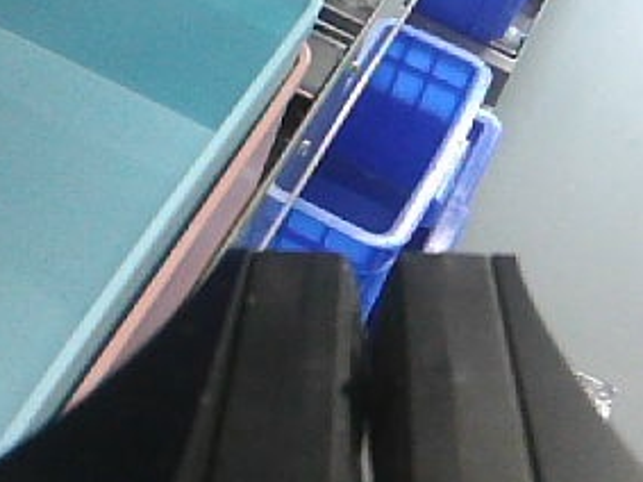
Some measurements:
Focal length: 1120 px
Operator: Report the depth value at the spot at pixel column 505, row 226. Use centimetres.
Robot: 150.5 cm
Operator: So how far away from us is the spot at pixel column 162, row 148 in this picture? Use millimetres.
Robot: 466 mm
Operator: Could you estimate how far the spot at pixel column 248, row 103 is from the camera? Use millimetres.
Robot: 354 mm
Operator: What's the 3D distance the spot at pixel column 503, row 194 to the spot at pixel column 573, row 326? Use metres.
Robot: 0.202 m
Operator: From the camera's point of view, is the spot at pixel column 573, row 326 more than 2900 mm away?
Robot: No
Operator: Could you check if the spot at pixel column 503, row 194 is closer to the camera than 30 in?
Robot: No
